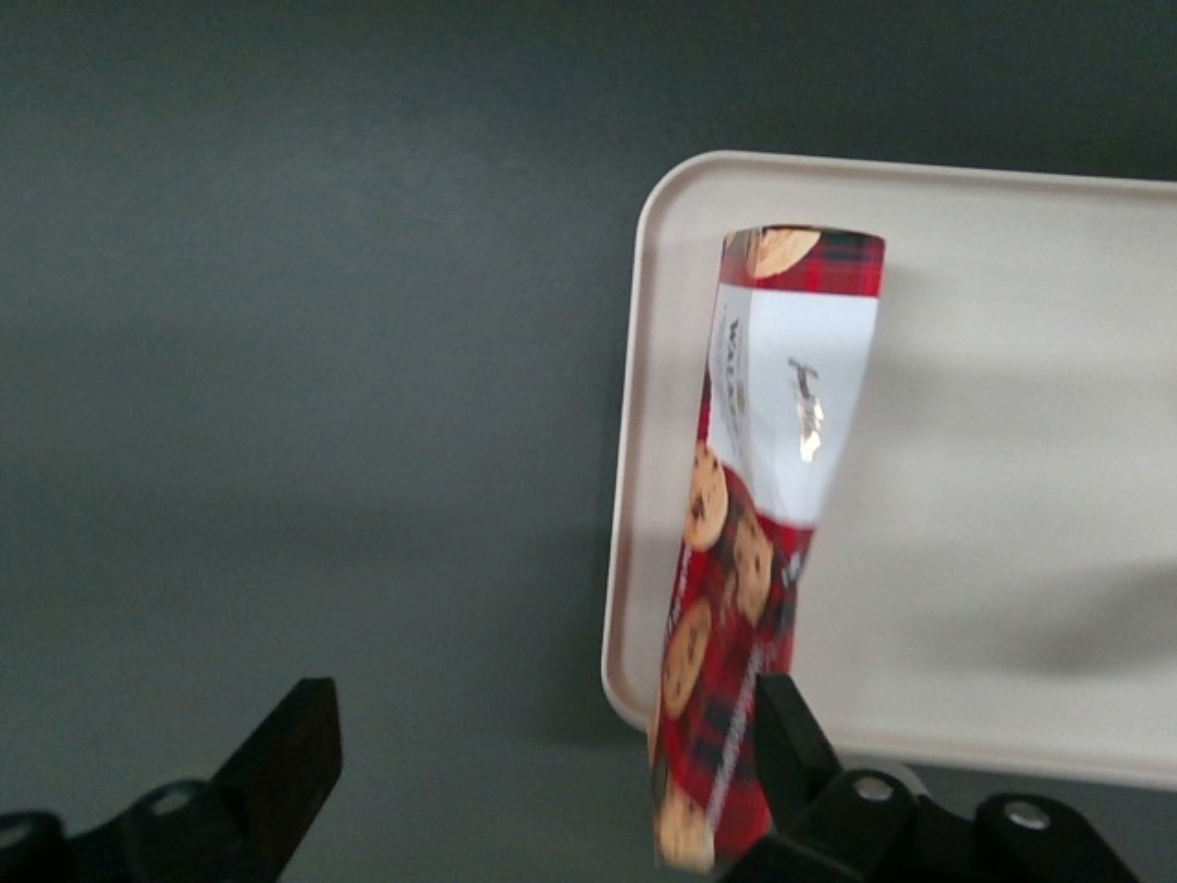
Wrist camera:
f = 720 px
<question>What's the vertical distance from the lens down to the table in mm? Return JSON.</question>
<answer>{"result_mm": 323}</answer>
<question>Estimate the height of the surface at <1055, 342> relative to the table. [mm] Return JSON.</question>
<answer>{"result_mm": 0}</answer>
